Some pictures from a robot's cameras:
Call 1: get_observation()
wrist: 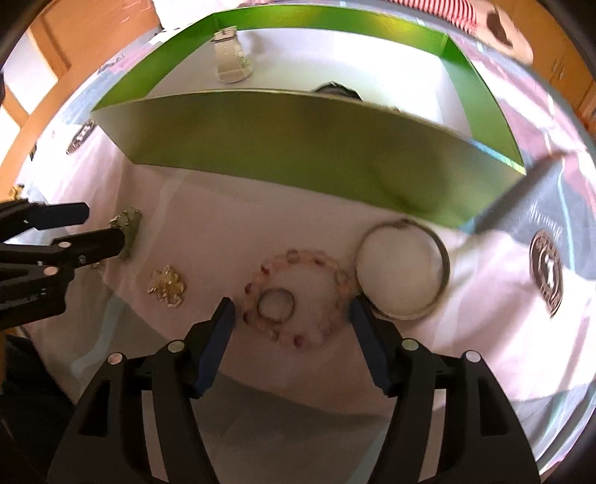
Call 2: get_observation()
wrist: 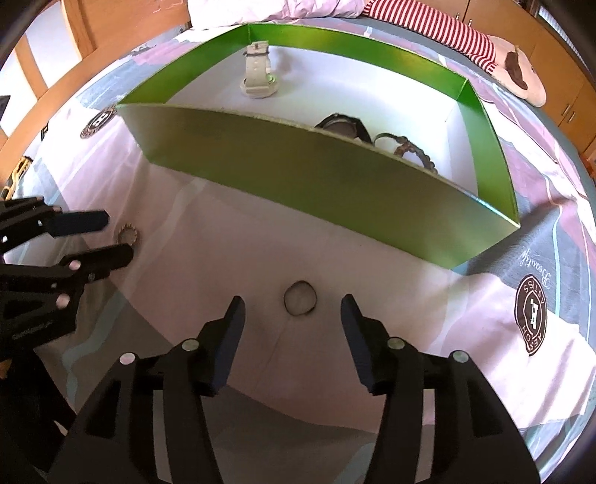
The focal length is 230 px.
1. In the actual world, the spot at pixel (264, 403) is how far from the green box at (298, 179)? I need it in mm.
129 millimetres
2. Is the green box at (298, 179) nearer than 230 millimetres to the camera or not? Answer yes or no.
yes
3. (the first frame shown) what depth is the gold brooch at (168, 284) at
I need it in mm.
118 millimetres
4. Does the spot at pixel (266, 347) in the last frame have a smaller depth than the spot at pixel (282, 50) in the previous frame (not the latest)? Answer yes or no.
yes
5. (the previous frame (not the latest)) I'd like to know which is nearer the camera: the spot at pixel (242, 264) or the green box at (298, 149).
the green box at (298, 149)
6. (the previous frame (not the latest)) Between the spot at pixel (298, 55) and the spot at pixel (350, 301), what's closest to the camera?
the spot at pixel (350, 301)
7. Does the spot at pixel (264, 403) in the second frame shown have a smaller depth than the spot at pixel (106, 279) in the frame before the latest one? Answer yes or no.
yes
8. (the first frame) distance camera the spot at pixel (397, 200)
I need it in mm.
121 millimetres
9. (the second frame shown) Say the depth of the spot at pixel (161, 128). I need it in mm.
122 millimetres
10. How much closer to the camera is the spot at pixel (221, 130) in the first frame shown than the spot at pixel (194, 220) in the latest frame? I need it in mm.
46 millimetres
